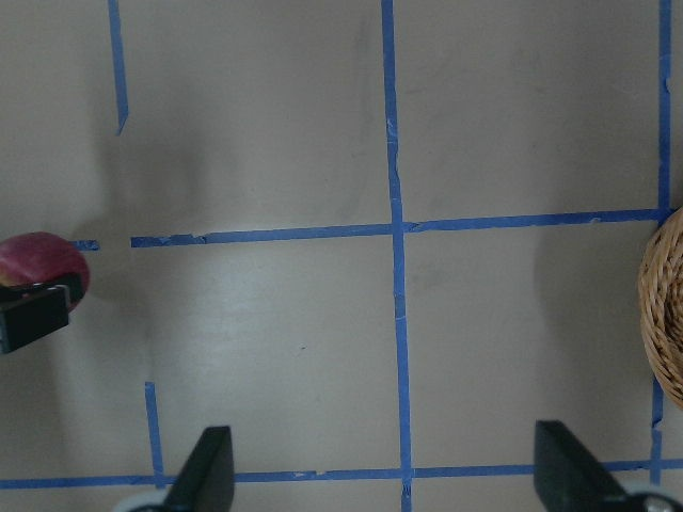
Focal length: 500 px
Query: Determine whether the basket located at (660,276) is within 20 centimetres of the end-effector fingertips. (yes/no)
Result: no
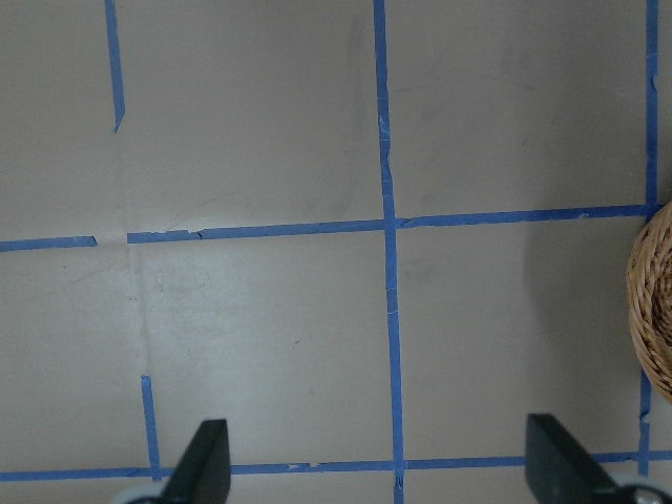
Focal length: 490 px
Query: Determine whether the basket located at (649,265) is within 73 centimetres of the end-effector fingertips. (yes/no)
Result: yes
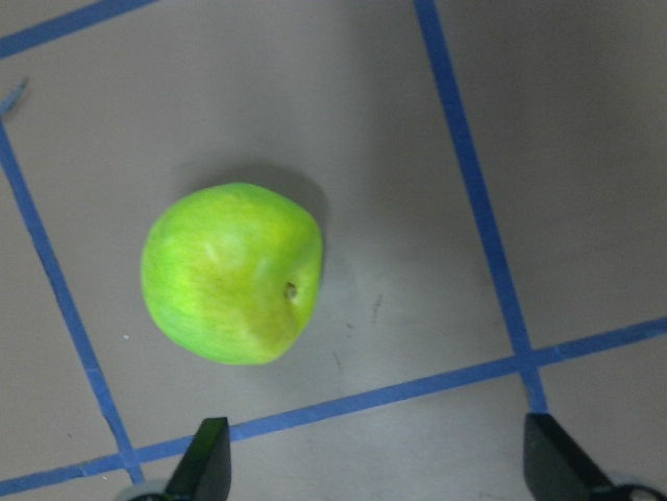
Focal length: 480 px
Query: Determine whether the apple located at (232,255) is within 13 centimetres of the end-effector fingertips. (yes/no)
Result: yes
